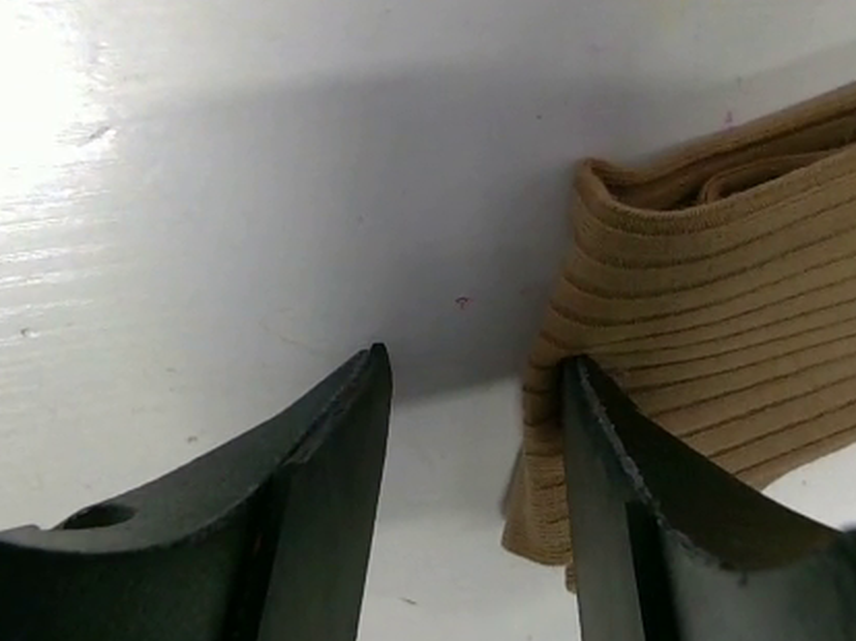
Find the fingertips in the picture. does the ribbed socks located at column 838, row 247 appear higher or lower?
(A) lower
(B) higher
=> B
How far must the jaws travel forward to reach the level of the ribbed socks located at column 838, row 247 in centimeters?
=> 1.9 cm
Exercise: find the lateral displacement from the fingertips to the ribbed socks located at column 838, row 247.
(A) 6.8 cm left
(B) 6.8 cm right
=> B
